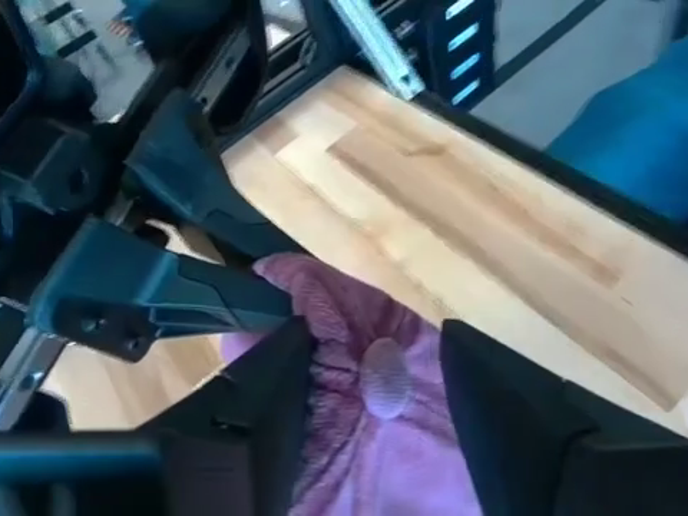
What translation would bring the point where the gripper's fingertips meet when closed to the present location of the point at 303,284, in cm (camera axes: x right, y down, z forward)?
(-2.1, -1.3, 1.5)

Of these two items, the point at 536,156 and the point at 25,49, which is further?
the point at 536,156

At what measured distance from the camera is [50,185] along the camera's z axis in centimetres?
11.9

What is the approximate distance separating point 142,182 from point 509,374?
0.338 ft

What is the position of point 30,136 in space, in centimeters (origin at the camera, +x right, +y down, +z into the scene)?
(-8.1, -3.1, 11.9)

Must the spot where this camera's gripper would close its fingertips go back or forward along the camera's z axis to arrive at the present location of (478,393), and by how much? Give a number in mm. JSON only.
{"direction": "back", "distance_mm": 24}

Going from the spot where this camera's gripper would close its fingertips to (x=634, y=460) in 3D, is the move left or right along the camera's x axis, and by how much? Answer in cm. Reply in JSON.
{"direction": "right", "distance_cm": 2.1}

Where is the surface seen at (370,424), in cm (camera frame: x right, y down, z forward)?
(0.6, 3.9, 10.8)

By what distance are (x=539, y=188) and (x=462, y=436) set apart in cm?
32.1

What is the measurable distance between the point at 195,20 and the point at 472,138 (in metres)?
0.31

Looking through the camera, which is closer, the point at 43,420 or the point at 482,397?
the point at 482,397

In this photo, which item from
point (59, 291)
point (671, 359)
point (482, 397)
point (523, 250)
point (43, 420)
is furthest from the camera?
point (523, 250)

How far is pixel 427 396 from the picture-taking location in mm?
111

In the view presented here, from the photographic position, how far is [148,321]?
0.13 meters

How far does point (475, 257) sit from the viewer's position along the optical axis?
35.2cm

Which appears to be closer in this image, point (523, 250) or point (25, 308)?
point (25, 308)

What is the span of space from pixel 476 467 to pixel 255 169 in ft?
1.34

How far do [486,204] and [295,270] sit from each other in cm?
28.2

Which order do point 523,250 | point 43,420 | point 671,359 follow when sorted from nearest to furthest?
1. point 43,420
2. point 671,359
3. point 523,250

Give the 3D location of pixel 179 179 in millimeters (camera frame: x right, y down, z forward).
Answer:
(-46, -22, 130)

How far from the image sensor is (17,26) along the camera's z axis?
109 mm

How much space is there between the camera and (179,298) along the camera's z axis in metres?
0.12

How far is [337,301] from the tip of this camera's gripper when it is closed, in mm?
17

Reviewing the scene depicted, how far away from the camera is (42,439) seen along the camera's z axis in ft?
0.11

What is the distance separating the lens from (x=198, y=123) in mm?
138

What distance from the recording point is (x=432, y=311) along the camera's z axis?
336 mm

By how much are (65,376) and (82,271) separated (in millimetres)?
330
